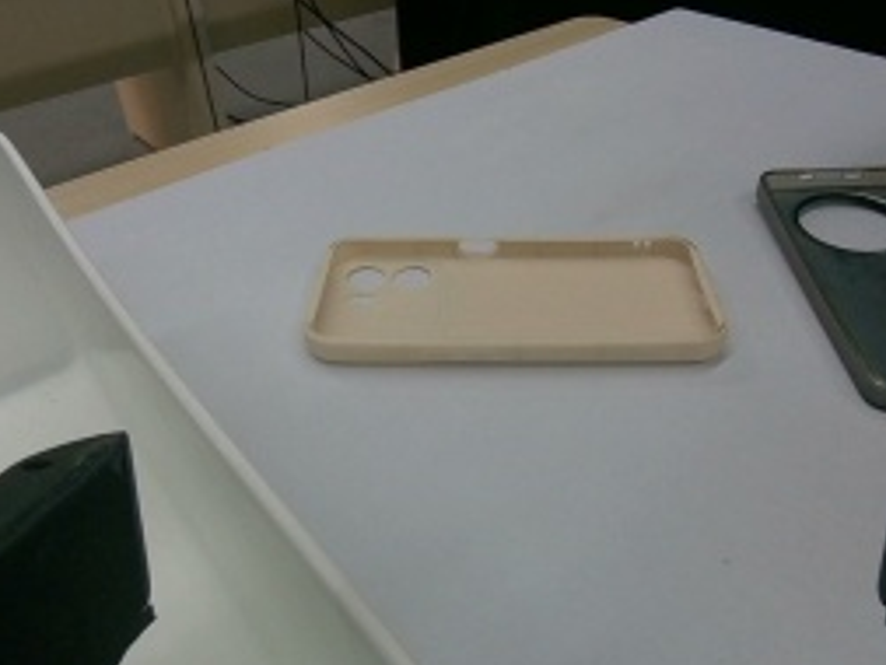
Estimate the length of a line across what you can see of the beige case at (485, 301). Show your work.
True size ≈ 17.1 cm
Opposite edges: (316, 301), (716, 301)
Size in pixels = 716 - 316 = 400 px
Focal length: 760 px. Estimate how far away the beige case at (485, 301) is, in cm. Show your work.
Distance = focal length * true size / size in pixels = 760 * 17.1 / 400 = 32.5 cm
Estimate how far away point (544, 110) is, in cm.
49.3
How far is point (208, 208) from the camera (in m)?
0.405
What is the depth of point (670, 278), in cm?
34.4
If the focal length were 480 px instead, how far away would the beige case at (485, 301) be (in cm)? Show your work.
Distance = focal length * true size / size in pixels = 480 * 17.1 / 400 = 20.5 cm
